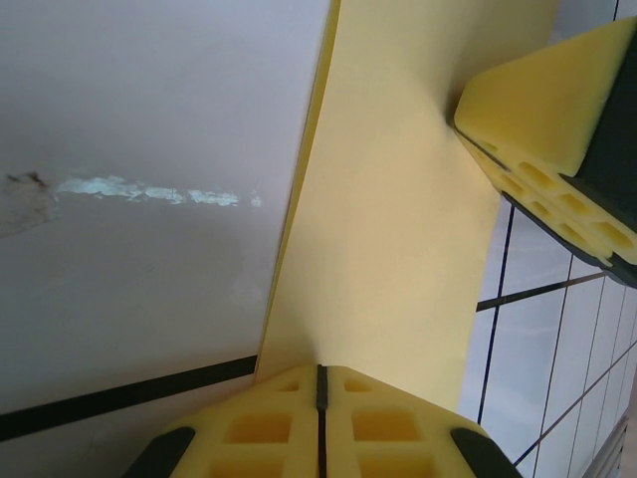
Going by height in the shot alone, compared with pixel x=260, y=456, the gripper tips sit higher.
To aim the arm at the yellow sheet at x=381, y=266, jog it 16 mm to the right and 18 mm up.
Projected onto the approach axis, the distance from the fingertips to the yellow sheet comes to 24 mm.
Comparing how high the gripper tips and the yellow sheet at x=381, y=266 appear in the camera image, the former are lower.
